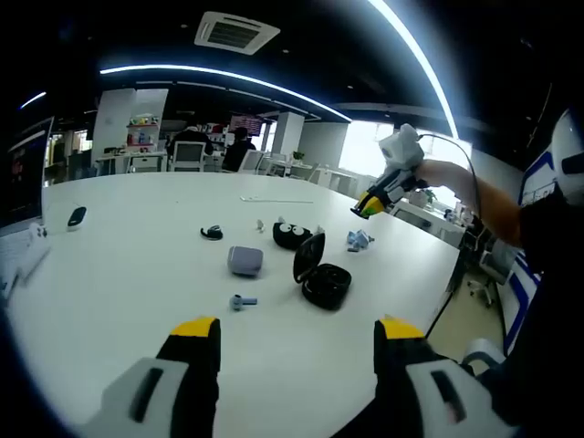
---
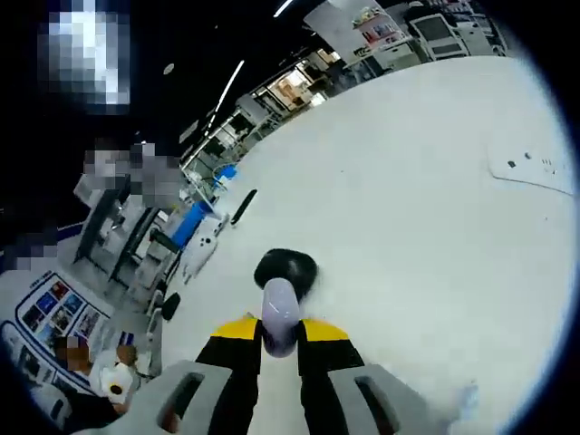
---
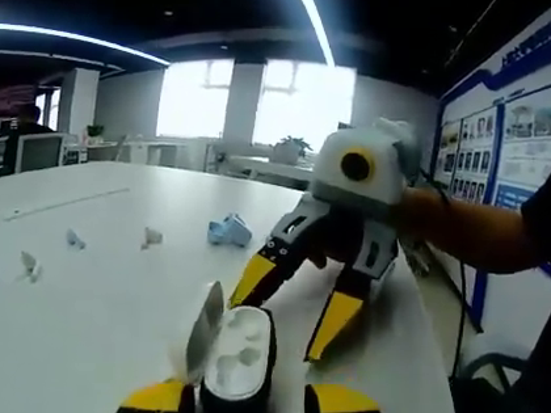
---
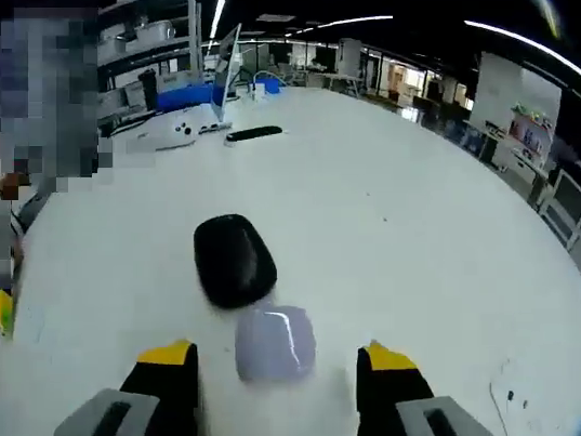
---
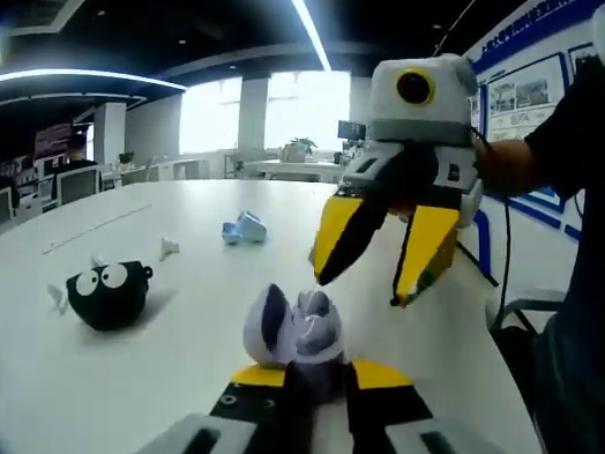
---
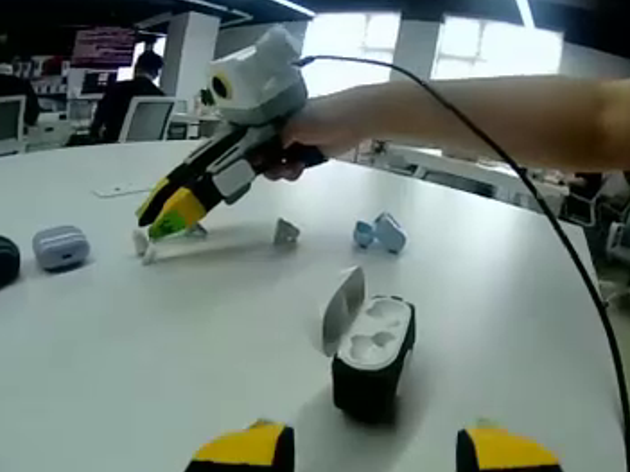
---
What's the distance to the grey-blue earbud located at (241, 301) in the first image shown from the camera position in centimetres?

About 19.5 centimetres

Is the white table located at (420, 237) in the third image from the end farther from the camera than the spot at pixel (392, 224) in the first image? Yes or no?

No

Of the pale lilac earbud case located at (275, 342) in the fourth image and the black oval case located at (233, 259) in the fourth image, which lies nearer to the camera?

The pale lilac earbud case

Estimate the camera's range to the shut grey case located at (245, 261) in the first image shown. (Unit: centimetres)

About 24.9 centimetres

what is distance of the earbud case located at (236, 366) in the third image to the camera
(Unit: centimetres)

About 9.2 centimetres

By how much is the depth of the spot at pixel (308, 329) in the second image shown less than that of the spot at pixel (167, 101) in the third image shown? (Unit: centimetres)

510.5 centimetres

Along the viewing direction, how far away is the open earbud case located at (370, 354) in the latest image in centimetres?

About 14.4 centimetres

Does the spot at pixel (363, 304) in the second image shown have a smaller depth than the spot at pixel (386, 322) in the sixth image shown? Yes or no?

Yes

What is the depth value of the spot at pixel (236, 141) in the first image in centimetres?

About 241.6 centimetres

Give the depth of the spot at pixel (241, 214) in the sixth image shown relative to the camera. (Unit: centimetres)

About 43.8 centimetres

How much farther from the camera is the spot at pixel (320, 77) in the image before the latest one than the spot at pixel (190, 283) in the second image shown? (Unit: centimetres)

366.3 centimetres

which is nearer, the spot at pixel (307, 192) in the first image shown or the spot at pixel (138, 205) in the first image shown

The spot at pixel (138, 205) in the first image shown

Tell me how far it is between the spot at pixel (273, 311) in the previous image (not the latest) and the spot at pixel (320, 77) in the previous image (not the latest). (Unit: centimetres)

About 505.2 centimetres

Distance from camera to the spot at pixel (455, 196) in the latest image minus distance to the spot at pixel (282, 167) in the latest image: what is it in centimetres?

About 41.4 centimetres

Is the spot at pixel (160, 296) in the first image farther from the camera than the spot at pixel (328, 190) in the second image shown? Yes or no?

No

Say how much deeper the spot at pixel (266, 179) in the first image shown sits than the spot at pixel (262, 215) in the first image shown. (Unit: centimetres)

About 59.4 centimetres

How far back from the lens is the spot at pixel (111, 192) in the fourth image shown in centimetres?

About 28.4 centimetres

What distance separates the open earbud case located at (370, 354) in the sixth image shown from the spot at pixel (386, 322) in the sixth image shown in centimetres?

About 2.6 centimetres

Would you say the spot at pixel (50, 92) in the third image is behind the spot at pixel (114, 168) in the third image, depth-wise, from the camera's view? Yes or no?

Yes

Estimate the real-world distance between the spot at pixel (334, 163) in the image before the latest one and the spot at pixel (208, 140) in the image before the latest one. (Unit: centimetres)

About 360.9 centimetres

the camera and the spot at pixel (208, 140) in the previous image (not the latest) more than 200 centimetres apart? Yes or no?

Yes

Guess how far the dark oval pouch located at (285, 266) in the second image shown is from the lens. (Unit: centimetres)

About 20.1 centimetres

